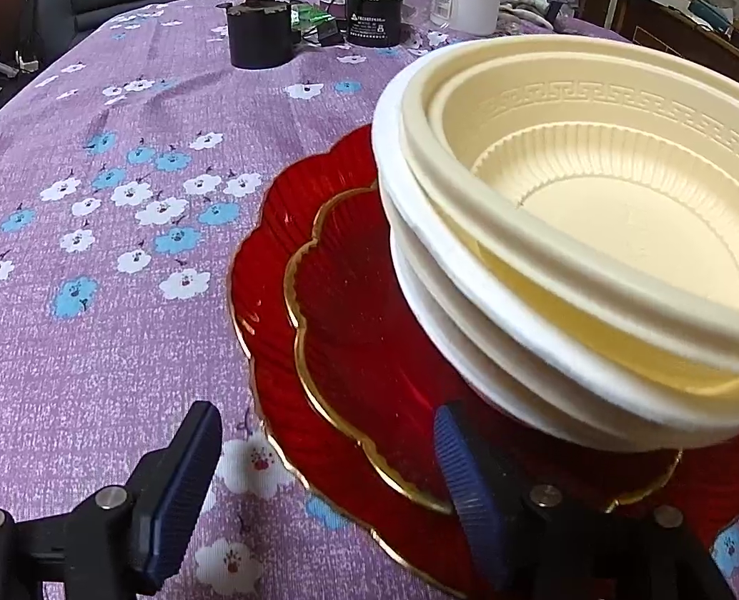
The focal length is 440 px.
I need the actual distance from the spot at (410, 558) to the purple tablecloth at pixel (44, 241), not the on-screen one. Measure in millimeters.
~225 mm
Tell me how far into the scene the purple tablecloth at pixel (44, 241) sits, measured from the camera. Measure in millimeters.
~184 mm
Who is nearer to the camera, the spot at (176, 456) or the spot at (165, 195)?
The spot at (176, 456)
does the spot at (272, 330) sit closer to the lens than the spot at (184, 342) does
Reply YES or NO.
YES
